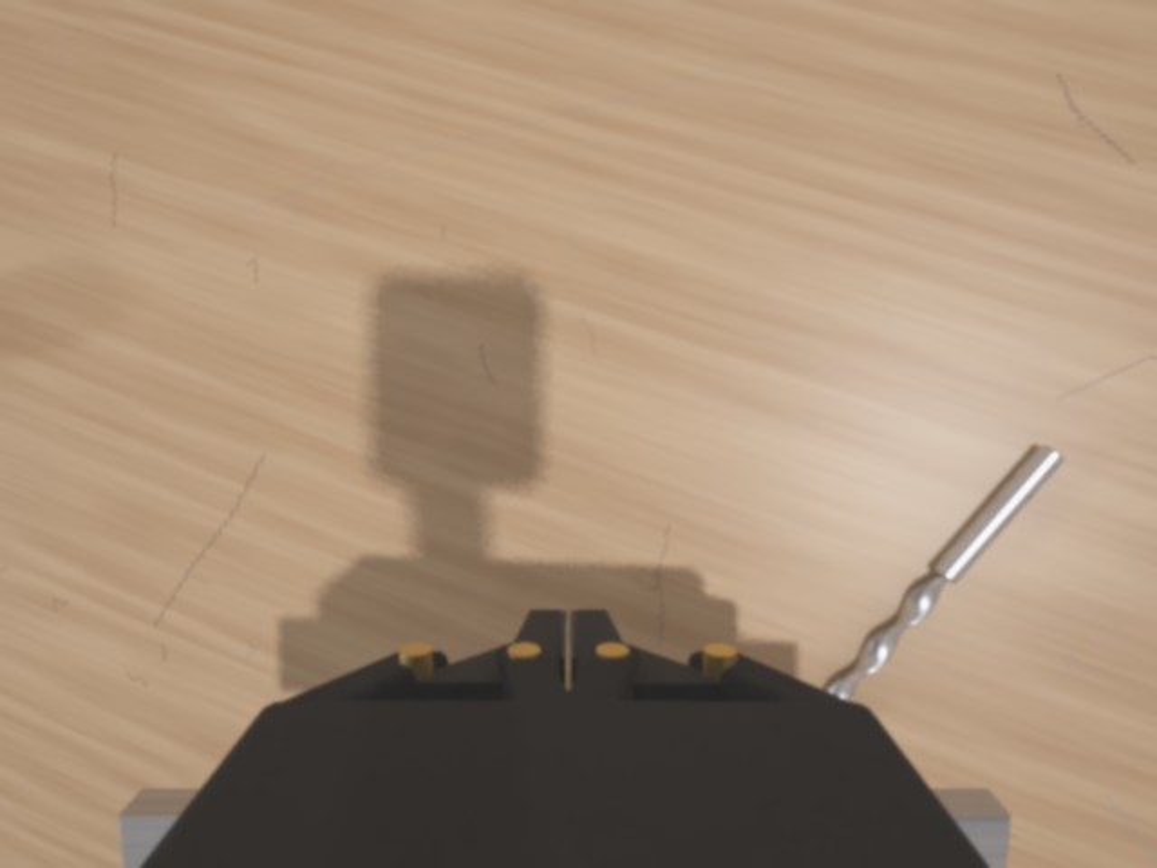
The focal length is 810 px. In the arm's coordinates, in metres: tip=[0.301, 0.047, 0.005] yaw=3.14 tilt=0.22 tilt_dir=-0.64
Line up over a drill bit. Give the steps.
Drill bit: pixel (955, 563)
Going straight down, the gripper lands at: (588, 640)
Gap right in the picture ≈ 0.067 m
Gap up in the picture ≈ 0.018 m
Picture right, in the arm's axes = (cos(yaw), sin(yaw)) = (cos(3.14), sin(3.14)) = (-1.000, 0.002)
Picture up, in the arm's axes = (-sin(yaw), cos(yaw)) = (-0.002, -1.000)
Move = gap right × picture right + gap up × picture up = 0.067 × (-1.000, 0.002) + 0.018 × (-0.002, -1.000) = (-0.067, -0.018) m
New position = tip + move = (0.301, 0.047) + (-0.067, -0.018) = (0.234, 0.029) m
Distance to move = √((-0.067)² + (-0.018)²) = 0.069 m
Lined up before moving (within 0.02 m)? 0.069 ≥ 0.02, so no
